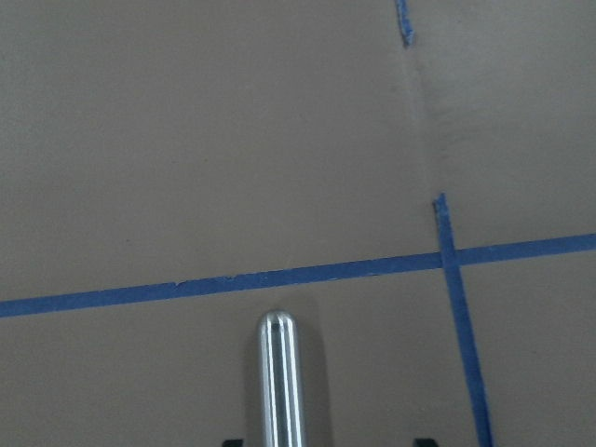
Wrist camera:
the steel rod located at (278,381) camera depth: 24.8 centimetres
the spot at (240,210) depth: 27.3 centimetres
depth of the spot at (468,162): 27.6 centimetres
